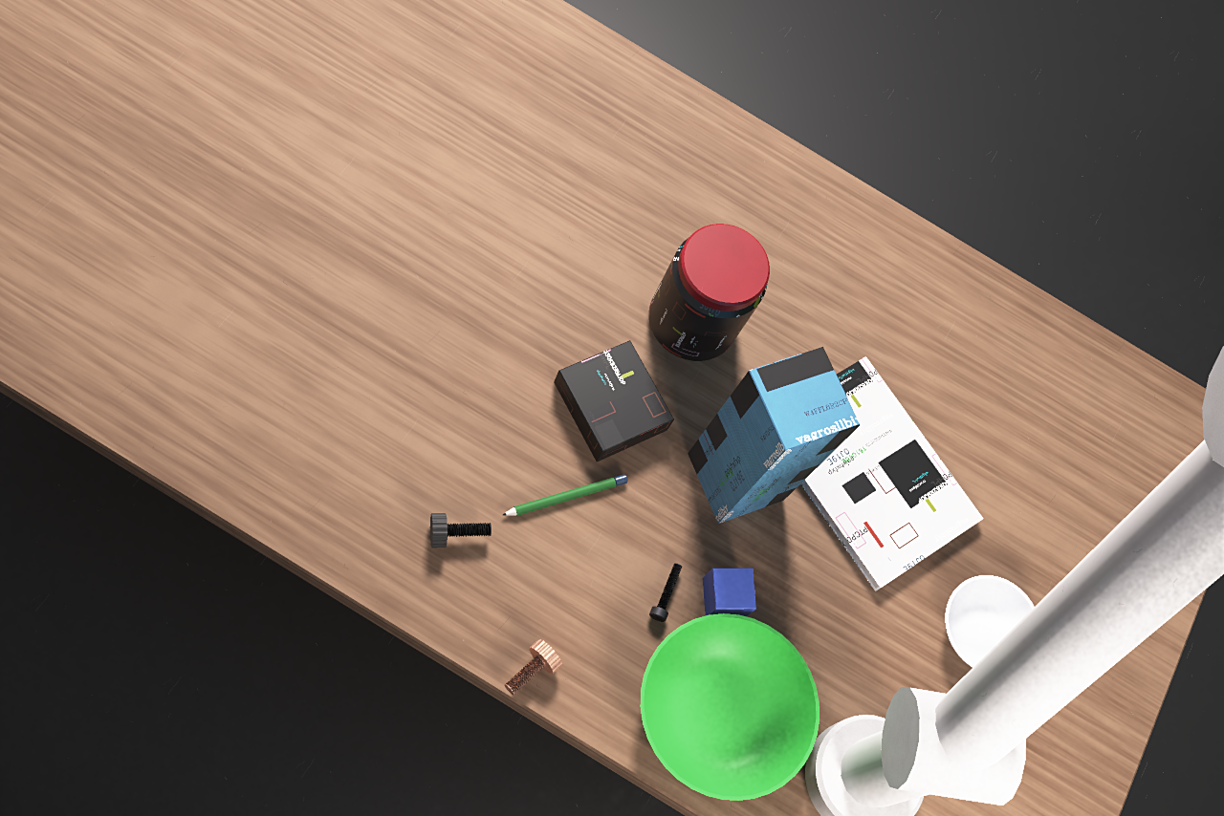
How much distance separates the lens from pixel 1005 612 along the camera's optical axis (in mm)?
1280

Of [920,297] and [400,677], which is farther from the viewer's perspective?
[400,677]

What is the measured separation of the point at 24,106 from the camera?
4.197 feet

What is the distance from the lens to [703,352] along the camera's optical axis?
1293mm

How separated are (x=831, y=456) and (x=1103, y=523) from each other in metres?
0.272

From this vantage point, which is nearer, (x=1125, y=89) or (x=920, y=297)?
(x=920, y=297)

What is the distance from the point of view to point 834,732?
1.182 m

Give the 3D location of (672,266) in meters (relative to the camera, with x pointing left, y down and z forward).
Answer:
(-0.052, -0.122, 1.234)

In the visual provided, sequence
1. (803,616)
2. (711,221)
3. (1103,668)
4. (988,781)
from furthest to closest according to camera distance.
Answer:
1. (711,221)
2. (803,616)
3. (988,781)
4. (1103,668)

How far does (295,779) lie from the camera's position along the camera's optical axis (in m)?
1.698

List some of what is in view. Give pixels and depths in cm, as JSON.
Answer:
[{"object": "bowl", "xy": [730, 707], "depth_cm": 120.3}, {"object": "book", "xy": [886, 485], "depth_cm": 129.6}]

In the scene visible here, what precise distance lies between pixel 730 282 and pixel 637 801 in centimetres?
81.1

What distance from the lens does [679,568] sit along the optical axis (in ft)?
4.041

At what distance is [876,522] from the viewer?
128.1 cm

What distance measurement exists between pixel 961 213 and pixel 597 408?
1116mm

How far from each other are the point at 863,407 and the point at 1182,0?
1493 millimetres

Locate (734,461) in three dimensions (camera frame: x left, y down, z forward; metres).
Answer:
(-0.102, 0.044, 1.185)

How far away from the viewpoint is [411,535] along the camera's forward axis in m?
1.207
